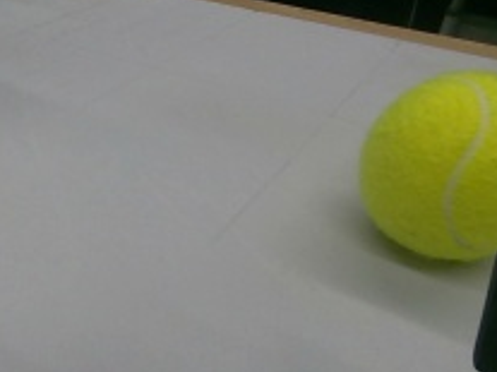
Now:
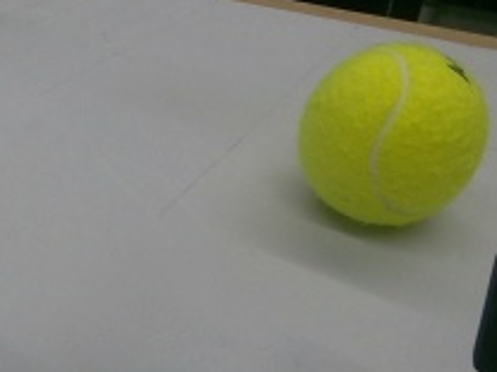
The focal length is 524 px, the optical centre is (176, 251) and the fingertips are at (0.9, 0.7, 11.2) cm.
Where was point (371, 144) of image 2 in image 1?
[447, 179]
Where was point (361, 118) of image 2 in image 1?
[436, 151]
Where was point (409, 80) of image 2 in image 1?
[489, 112]
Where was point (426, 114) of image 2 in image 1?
out of view
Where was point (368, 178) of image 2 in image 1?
[440, 214]
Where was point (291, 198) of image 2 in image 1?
[349, 228]
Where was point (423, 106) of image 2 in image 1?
out of view
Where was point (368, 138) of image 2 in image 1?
[443, 172]
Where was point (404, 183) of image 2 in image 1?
[479, 220]
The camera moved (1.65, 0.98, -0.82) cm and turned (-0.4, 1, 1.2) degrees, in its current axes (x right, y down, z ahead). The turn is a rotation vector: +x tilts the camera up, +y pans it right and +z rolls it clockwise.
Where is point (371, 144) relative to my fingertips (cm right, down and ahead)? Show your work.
In image 1: (447, 179)
Lens distortion: small
With the camera's turn undone = (447, 179) rotated by (0.4, -1, -1.2) degrees = (434, 170)
Shift in x = 434 - 371 = 63 px
Pixels from centre = 434 - 176 = 258 px
Depth = (focal length × move right - pixels from centre × move ahead) / shift = (524 × 1.65 - 258 × (-0.82)) / 63 = (864.6 - (-211.56)) / 63 = 1076.16 / 63 = 17.1 cm
Right of the camera = (x - centre x) × depth / focal length = (371 - 176) × 17.1 / 524 = 6.4 cm
Down from the camera = (y - centre y) × depth / focal length = (144 - 251) × 17.1 / 524 = -3.5 cm
From the fingertips = (right, down, depth) - fingertips = (6.4, -3.5, 17.1) - (0.9, 0.7, 11.2) = (5.5, -4.2, 5.9) cm
Is that point where the fingertips would close? no
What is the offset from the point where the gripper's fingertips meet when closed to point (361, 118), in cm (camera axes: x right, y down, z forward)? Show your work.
In image 1: (436, 151)
Lens distortion: small
With the camera's turn undone = (436, 151) rotated by (0.4, -1, -1.2) degrees = (423, 143)
Shift in x = 423 - 361 = 62 px
Pixels from centre = 423 - 176 = 247 px
Depth = (focal length × move right - pixels from centre × move ahead) / shift = (524 × 1.65 - 247 × (-0.82)) / 62 = (864.6 - (-202.54)) / 62 = 1067.14 / 62 = 17.2 cm
Right of the camera = (x - centre x) × depth / focal length = (361 - 176) × 17.2 / 524 = 6.1 cm
Down from the camera = (y - centre y) × depth / focal length = (118 - 251) × 17.2 / 524 = -4.4 cm
From the fingertips = (right, down, depth) - fingertips = (6.1, -4.4, 17.2) - (0.9, 0.7, 11.2) = (5.2, -5.1, 6.0) cm
Is that point where the fingertips would close? no
